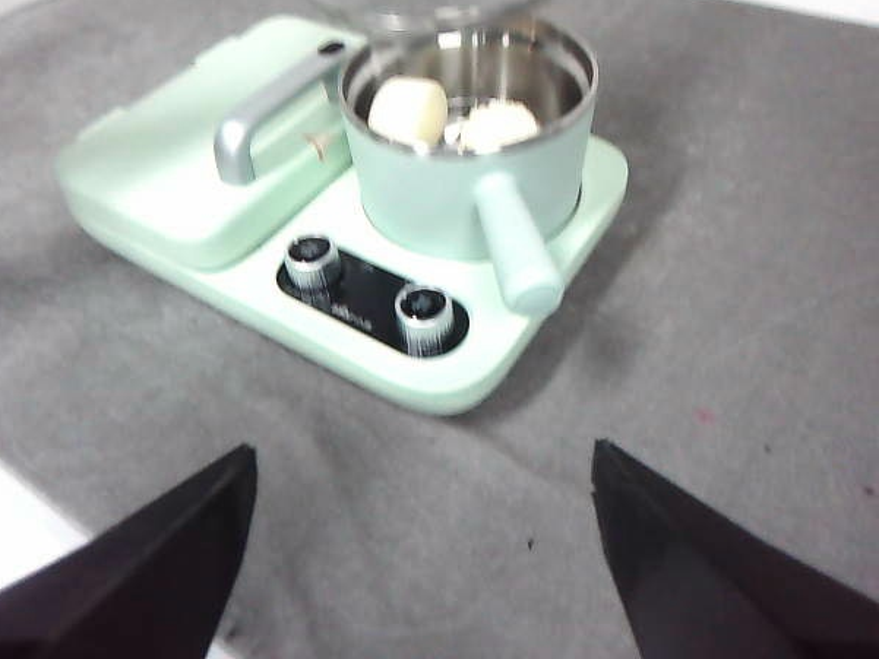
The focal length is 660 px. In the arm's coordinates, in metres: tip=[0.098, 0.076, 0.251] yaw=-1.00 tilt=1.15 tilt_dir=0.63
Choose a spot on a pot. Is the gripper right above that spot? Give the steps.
Pot: at (471, 161)
Where the gripper would land: below the image
Offset right in the image ≈ 0.013 m
Offset up in the image ≈ 0.241 m
Image right, in the arm's axes = (cos(yaw), sin(yaw)) = (cos(-1.00), sin(-1.00)) = (0.540, -0.841)
Image up, in the arm's axes = (-sin(yaw), cos(yaw)) = (0.841, 0.540)
Move = offset right · image right + offset up · image up = 0.013 · (0.540, -0.841) + 0.241 · (0.841, 0.540) = (0.210, 0.119) m
New position = tip + move = (0.098, 0.076) + (0.210, 0.119) = (0.308, 0.195) m
Distance to move = √(0.210² + 0.119²) = 0.241 m
Lined up (within 0.02 m)? 0.241 ≥ 0.02, so no
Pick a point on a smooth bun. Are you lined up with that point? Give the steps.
Smooth bun: at (408, 110)
Where the gripper would land: below the image
Offset right in the image ≈ -0.023 m
Offset up in the image ≈ 0.316 m
Image right, in the arm's axes = (cos(yaw), sin(yaw)) = (cos(-1.00), sin(-1.00)) = (0.540, -0.841)
Image up, in the arm's axes = (-sin(yaw), cos(yaw)) = (0.841, 0.540)
Move = offset right · image right + offset up · image up = -0.023 · (0.540, -0.841) + 0.316 · (0.841, 0.540) = (0.253, 0.190) m
New position = tip + move = (0.098, 0.076) + (0.253, 0.190) = (0.351, 0.266) m
Distance to move = √(0.253² + 0.190²) = 0.316 m
Lined up (within 0.02 m)? 0.316 ≥ 0.02, so no
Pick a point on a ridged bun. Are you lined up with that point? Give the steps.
Ridged bun: at (495, 124)
Where the gripper would land: below the image
Offset right in the image ≈ 0.030 m
Offset up in the image ≈ 0.300 m
Image right, in the arm's axes = (cos(yaw), sin(yaw)) = (cos(-1.00), sin(-1.00)) = (0.540, -0.841)
Image up, in the arm's axes = (-sin(yaw), cos(yaw)) = (0.841, 0.540)
Move = offset right · image right + offset up · image up = 0.030 · (0.540, -0.841) + 0.300 · (0.841, 0.540) = (0.268, 0.137) m
New position = tip + move = (0.098, 0.076) + (0.268, 0.137) = (0.366, 0.213) m
Distance to move = √(0.268² + 0.137²) = 0.301 m
Lined up (within 0.02 m)? 0.301 ≥ 0.02, so no
